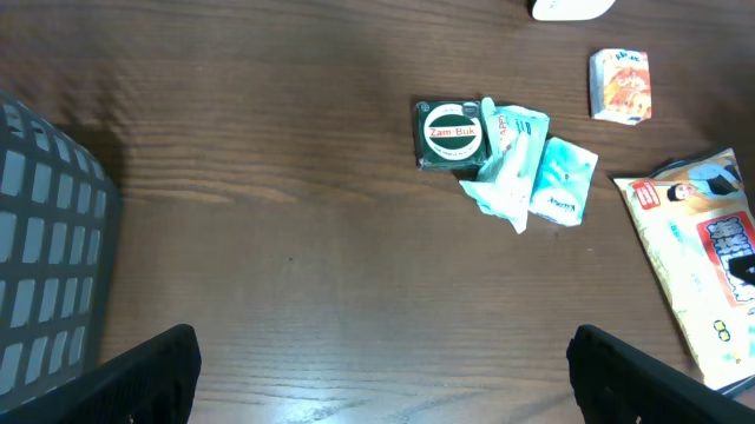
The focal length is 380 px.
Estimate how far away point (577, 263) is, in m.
0.38
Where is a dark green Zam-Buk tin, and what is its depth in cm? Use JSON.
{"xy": [452, 146], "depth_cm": 36.0}
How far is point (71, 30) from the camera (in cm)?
36.8
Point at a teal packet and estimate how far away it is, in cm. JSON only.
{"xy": [568, 166], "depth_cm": 36.3}
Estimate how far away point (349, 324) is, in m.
0.35
